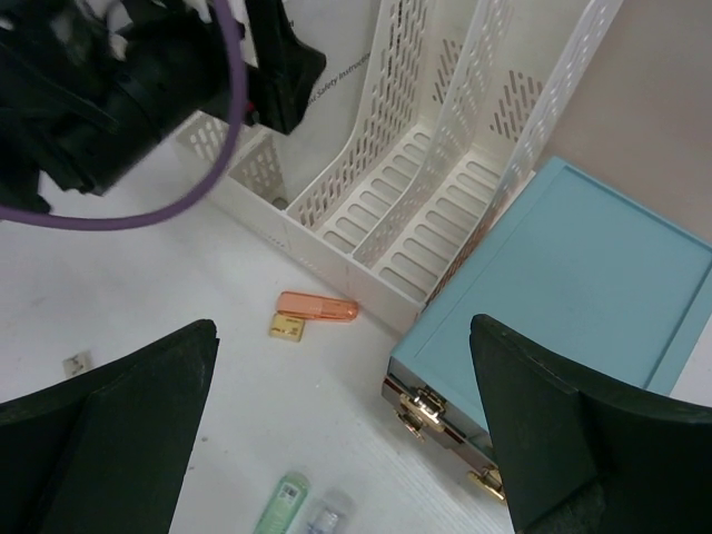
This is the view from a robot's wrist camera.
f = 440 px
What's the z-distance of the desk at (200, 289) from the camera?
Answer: About 48.7 cm from the camera.
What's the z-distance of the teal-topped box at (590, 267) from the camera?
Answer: About 33.2 cm from the camera.
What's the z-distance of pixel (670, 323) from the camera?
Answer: About 31.3 cm from the camera.
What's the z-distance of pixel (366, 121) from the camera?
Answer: About 45.9 cm from the camera.
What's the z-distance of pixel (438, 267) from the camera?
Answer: About 49.2 cm from the camera.
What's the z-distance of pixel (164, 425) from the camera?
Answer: About 10.9 cm from the camera.
